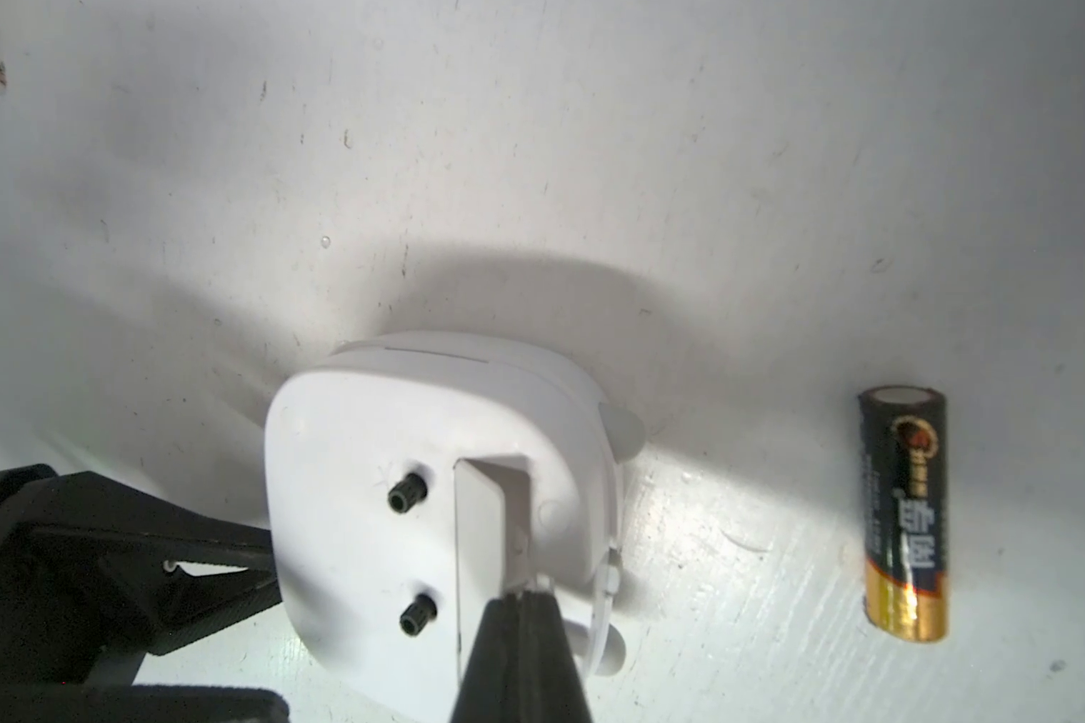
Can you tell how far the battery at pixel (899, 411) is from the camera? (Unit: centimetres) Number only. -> 9.7
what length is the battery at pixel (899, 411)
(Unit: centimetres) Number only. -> 5.0
